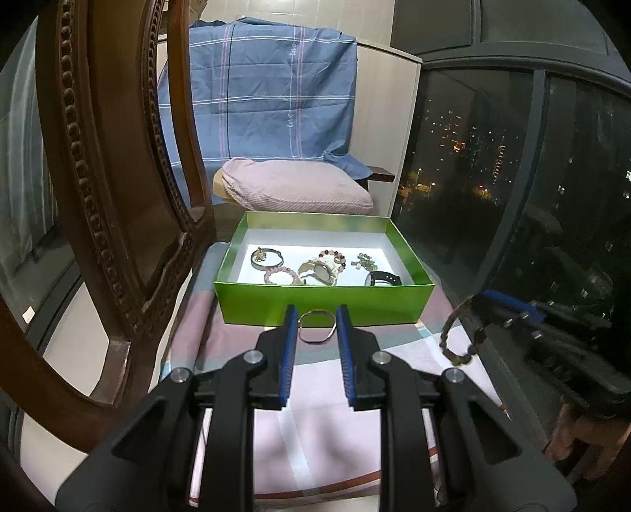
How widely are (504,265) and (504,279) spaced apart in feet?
0.160

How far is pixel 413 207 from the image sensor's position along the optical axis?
1242mm

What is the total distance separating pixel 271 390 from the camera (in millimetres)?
64

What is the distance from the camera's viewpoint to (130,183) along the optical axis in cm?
17.1

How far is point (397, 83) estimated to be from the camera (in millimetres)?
983

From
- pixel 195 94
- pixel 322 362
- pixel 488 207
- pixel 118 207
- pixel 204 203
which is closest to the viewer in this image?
pixel 118 207

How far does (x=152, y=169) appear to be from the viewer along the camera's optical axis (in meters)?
0.210

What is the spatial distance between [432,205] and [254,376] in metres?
1.213

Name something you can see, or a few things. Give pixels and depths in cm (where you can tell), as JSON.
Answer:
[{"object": "pink cushion", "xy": [296, 189], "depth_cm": 53.2}, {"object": "green box", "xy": [323, 303], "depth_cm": 28.3}, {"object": "thin silver bangle", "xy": [311, 340]}, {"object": "bead bracelet", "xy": [457, 357]}, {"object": "draped blue cloth", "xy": [275, 98], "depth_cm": 92.0}]

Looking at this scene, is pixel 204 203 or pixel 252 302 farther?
pixel 204 203

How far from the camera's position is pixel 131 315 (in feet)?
0.504

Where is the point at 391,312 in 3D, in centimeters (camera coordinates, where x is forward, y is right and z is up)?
(30.2, 10.0, -8.3)

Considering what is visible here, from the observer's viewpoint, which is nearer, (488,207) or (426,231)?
(488,207)

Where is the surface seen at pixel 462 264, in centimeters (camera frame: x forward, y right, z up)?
(89.3, 62.1, -6.0)

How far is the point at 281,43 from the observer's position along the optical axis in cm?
78.2

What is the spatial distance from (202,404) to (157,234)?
8.70 inches

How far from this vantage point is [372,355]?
7.6 centimetres

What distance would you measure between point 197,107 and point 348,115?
0.693 metres
